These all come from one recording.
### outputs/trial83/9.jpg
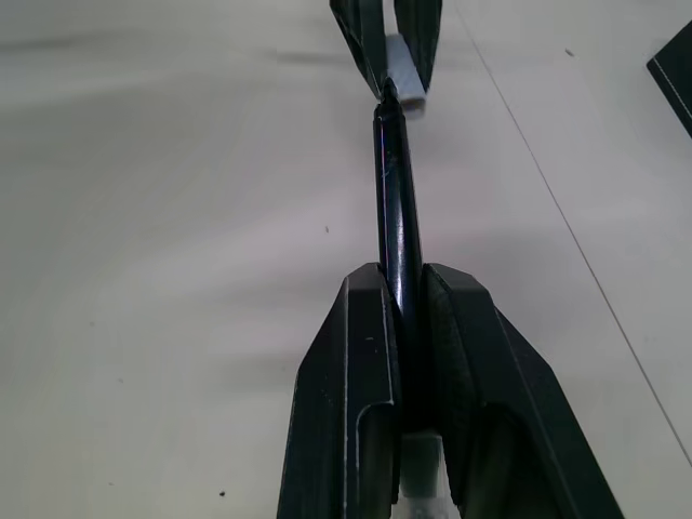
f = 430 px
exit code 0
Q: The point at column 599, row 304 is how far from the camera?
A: Approximately 23.5 centimetres.
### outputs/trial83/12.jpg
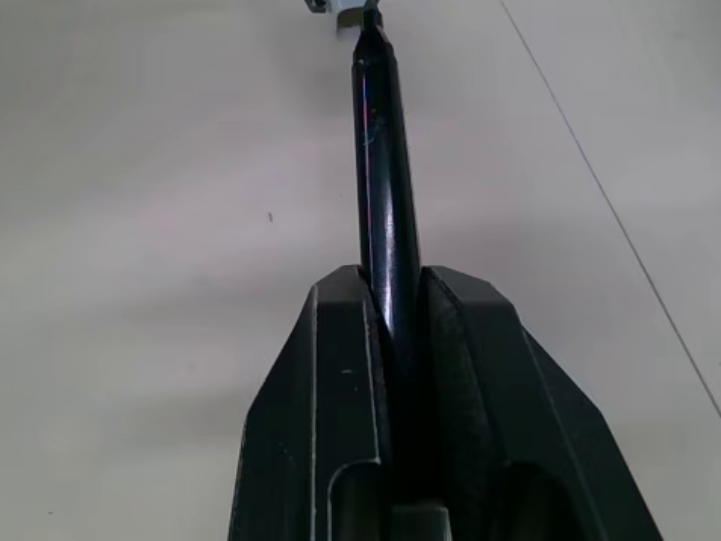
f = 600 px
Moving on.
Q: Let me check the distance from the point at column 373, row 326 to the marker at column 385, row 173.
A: Approximately 3.2 centimetres.
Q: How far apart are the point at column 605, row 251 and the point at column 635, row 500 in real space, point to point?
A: Approximately 19.2 centimetres.
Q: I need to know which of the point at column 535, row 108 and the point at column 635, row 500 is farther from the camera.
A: The point at column 535, row 108.
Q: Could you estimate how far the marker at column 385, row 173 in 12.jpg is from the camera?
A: Approximately 9.7 centimetres.
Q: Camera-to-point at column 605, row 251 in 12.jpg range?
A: Approximately 23.8 centimetres.
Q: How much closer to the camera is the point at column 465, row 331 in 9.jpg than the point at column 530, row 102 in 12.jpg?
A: 19.7 centimetres.
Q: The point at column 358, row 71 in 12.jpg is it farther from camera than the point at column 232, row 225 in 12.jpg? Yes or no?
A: No.
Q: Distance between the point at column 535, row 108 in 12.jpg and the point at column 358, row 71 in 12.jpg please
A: Approximately 17.3 centimetres.
